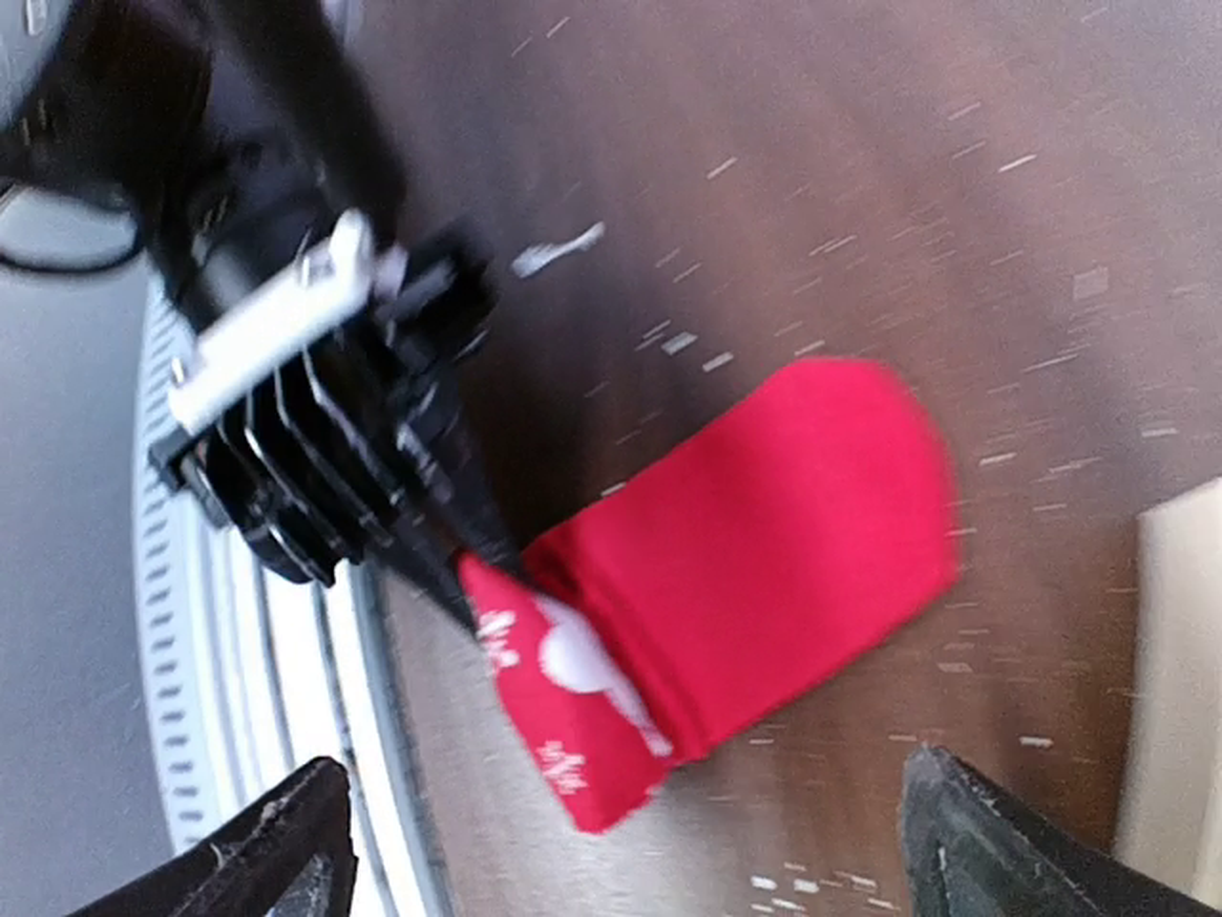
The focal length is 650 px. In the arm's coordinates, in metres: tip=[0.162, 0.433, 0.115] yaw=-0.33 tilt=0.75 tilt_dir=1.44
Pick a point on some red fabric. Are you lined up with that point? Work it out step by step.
Red fabric: at (760, 554)
Spot straight below the gripper: (688, 735)
Offset right in the image ≈ 0.025 m
Offset up in the image ≈ 0.056 m
Image right, in the arm's axes = (cos(yaw), sin(yaw)) = (cos(-0.33), sin(-0.33)) = (0.946, -0.324)
Image up, in the arm's axes = (-sin(yaw), cos(yaw)) = (0.324, 0.946)
Move = offset right · image right + offset up · image up = 0.025 · (0.946, -0.324) + 0.056 · (0.324, 0.946) = (0.042, 0.045) m
Goal = tip + move = (0.162, 0.433) + (0.042, 0.045) = (0.204, 0.478) m
Length of the move = √(0.042² + 0.045²) = 0.062 m
Lined up (within 0.02 m)? 0.062 ≥ 0.02, so no
